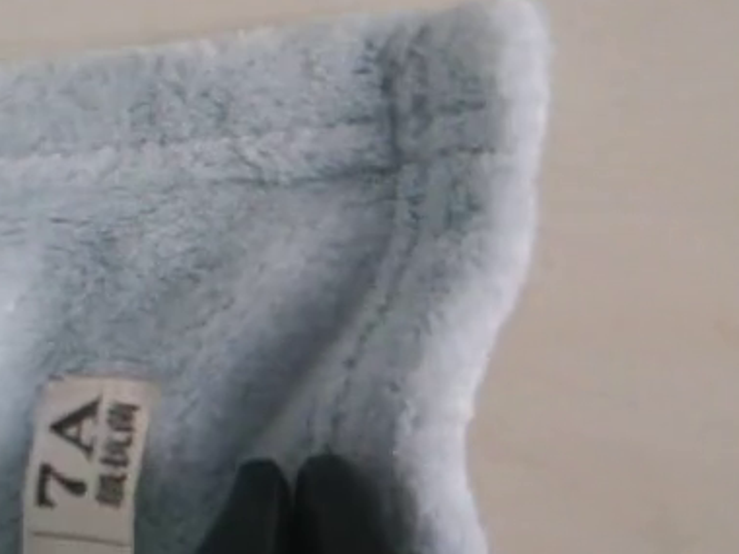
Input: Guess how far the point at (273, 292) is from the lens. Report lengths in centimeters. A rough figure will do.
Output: 13
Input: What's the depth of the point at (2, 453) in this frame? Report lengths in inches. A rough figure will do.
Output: 5
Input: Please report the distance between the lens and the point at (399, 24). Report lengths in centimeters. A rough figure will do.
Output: 13
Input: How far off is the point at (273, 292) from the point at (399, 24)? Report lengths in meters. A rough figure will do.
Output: 0.04
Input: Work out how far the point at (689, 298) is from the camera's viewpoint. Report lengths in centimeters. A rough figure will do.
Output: 13
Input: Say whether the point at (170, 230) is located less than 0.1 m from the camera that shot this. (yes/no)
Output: No.
